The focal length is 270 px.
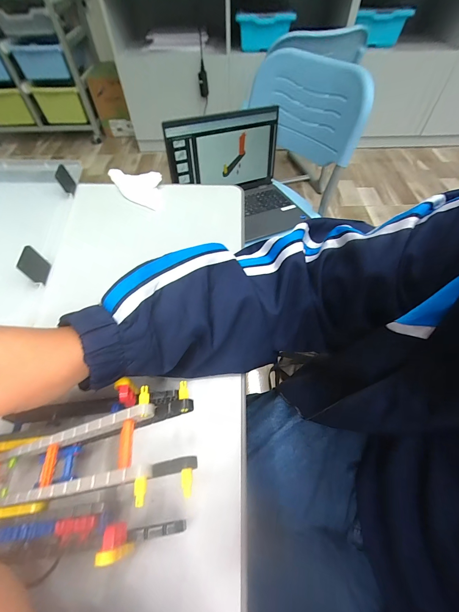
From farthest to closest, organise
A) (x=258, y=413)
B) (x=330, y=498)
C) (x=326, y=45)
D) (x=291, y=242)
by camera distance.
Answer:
1. (x=326, y=45)
2. (x=258, y=413)
3. (x=330, y=498)
4. (x=291, y=242)

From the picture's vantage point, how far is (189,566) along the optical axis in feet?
0.651

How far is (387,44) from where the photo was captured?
139.4cm

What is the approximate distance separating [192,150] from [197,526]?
2.725 feet

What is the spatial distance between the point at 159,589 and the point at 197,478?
70 millimetres

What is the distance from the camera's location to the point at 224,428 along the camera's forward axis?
260 millimetres

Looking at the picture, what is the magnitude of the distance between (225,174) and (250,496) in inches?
32.90

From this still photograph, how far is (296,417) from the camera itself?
0.367m

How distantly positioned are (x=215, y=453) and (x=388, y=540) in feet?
0.655

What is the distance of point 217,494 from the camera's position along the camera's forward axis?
0.228 meters

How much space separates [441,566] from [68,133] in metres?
2.446

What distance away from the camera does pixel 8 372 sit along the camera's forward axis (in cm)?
17.2

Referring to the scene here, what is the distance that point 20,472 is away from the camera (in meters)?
0.235

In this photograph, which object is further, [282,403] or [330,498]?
[282,403]

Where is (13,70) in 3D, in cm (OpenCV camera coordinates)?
(-123.2, -134.9, 156.7)

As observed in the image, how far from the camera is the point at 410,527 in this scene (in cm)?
24.7

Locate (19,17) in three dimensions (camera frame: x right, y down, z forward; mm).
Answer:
(-1056, -1450, 1380)

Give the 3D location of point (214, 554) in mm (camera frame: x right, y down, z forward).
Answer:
(-11, 184, 203)

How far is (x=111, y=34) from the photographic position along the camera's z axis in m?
1.352

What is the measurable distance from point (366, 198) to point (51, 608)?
172.1cm

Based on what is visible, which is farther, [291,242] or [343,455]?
[343,455]

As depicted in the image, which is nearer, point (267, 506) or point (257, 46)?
point (267, 506)

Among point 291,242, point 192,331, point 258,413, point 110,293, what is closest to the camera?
point 110,293
